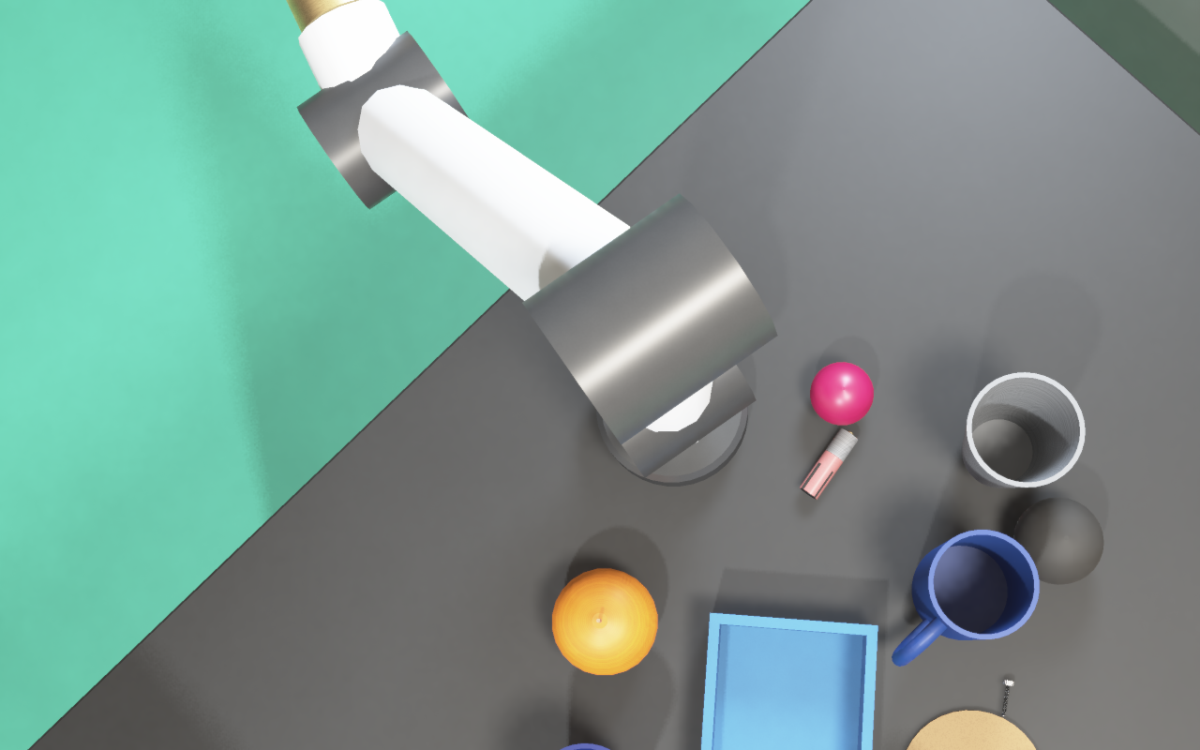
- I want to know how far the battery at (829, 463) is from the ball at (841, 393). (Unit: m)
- About 0.052 metres
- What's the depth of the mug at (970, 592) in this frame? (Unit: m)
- About 1.049 metres
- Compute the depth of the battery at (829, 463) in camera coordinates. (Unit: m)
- About 1.063 metres
